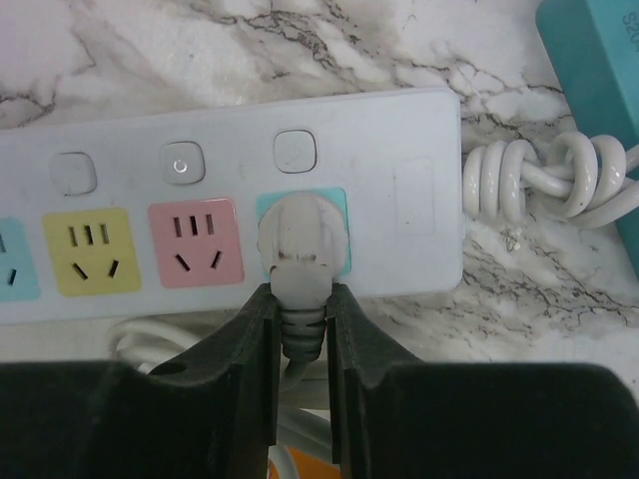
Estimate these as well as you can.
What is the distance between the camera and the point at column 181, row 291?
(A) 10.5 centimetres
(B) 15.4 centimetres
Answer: B
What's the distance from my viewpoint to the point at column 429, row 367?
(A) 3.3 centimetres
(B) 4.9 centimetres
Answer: A
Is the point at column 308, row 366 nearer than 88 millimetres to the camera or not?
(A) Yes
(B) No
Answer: B
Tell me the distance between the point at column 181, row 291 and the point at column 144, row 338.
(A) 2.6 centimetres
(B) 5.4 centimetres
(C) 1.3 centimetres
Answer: B
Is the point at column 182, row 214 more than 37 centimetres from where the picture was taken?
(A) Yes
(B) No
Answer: B
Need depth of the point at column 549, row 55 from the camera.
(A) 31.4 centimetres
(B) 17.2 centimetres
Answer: B
